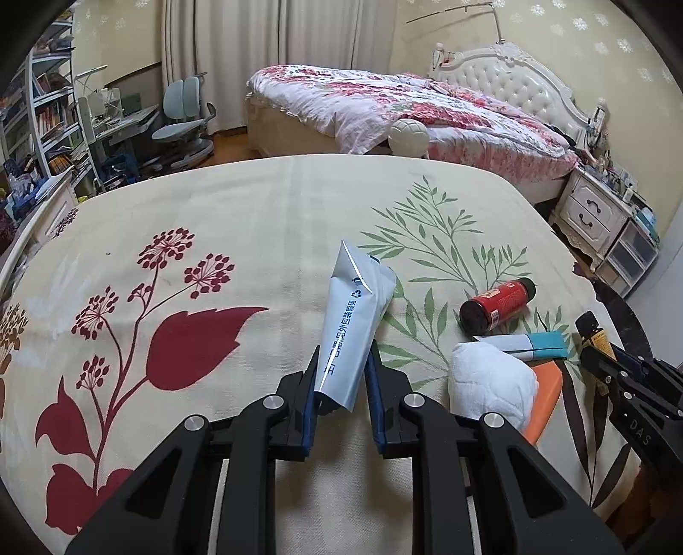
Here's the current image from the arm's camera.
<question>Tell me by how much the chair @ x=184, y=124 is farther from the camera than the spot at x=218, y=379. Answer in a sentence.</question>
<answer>The chair @ x=184, y=124 is 140.5cm farther back.</answer>
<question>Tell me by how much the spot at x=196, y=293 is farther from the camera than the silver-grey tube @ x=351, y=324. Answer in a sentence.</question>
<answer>The spot at x=196, y=293 is 5.1cm farther back.</answer>
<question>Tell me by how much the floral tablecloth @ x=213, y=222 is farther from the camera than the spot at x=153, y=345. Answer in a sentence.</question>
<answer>The floral tablecloth @ x=213, y=222 is 8.0cm farther back.</answer>
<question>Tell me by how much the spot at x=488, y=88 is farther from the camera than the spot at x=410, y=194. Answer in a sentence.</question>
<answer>The spot at x=488, y=88 is 135.4cm farther back.</answer>
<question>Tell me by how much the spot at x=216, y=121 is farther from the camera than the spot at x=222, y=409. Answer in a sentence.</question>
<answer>The spot at x=216, y=121 is 192.5cm farther back.</answer>
